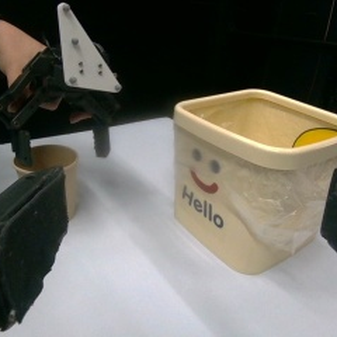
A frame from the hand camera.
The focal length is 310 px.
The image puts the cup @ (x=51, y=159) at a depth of 38.8cm.
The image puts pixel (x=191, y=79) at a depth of 106.5cm.
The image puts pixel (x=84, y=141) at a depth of 59.7cm.
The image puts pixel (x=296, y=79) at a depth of 134.4cm.
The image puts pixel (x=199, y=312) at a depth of 27.8cm.
